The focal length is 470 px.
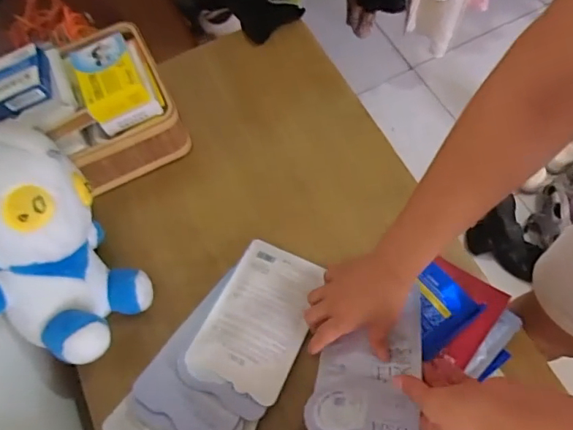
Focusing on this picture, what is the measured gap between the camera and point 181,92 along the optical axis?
72.8 cm

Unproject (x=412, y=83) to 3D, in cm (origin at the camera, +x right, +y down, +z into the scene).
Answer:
(38.5, -40.0, 143.3)

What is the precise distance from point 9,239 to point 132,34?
0.363 metres

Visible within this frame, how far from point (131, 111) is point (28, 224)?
20.0 centimetres

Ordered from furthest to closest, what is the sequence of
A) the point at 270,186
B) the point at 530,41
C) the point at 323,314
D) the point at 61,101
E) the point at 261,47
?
1. the point at 261,47
2. the point at 270,186
3. the point at 61,101
4. the point at 323,314
5. the point at 530,41

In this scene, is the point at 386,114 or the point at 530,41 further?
the point at 386,114

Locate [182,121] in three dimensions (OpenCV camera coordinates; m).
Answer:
(-0.159, -0.143, 0.715)

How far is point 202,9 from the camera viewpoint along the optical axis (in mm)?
1493

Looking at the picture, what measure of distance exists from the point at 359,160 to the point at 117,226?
1.180 feet

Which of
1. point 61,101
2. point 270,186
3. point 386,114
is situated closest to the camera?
point 61,101

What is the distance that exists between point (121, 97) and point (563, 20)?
47.1cm

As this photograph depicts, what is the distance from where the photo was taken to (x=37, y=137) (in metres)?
0.505

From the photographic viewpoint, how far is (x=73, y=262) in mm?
526

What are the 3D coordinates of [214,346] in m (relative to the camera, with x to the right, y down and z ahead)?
(-0.083, 0.153, 0.545)

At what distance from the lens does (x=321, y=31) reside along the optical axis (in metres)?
1.299

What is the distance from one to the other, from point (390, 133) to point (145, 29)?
0.722 metres

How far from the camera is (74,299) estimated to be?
52.5 cm

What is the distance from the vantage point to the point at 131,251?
2.100 ft

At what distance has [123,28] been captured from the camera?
691mm

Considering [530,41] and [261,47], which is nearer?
[530,41]

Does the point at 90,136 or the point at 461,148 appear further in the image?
the point at 90,136

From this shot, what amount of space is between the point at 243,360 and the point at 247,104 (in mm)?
399

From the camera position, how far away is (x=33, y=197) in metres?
0.481
